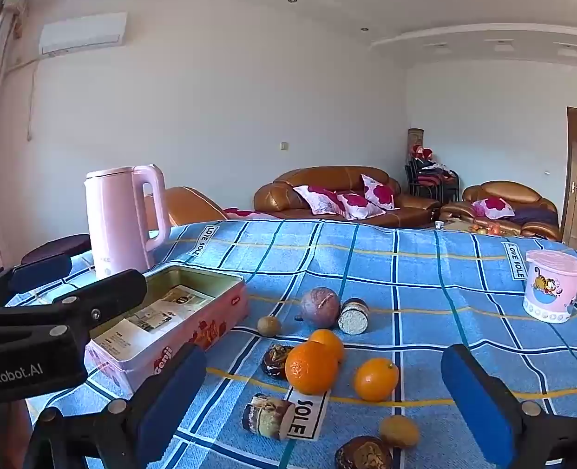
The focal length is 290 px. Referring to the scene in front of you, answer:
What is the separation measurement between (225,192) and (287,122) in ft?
3.34

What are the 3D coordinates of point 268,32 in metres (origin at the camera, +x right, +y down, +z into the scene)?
(-0.284, -2.196, 2.534)

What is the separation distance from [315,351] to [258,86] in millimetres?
2916

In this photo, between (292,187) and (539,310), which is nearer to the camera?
(539,310)

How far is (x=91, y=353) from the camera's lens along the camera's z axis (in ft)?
0.76

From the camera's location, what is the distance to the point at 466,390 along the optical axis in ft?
0.23

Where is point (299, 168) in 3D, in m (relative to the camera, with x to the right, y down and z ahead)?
(0.116, -0.736, 3.104)

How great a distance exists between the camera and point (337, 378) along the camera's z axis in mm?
234

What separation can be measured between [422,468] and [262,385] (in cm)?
15.4

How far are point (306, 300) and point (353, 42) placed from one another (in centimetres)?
407.4

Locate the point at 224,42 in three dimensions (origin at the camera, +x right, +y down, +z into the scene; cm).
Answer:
(-68.3, -188.4, 229.8)

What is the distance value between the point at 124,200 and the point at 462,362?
566 millimetres

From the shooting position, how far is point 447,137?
374.0cm

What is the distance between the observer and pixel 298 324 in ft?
1.08

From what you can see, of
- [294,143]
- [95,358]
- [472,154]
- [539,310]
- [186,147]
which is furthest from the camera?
[472,154]

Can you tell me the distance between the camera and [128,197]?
1.603ft

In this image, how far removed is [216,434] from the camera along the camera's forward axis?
17.2 centimetres

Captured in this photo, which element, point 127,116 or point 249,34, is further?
point 249,34

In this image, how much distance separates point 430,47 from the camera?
3134 mm

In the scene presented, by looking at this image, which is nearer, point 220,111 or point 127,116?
point 127,116

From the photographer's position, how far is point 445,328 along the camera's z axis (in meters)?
0.28

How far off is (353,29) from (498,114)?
235.7 cm

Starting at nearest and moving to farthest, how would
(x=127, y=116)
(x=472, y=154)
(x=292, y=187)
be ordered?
(x=127, y=116), (x=292, y=187), (x=472, y=154)
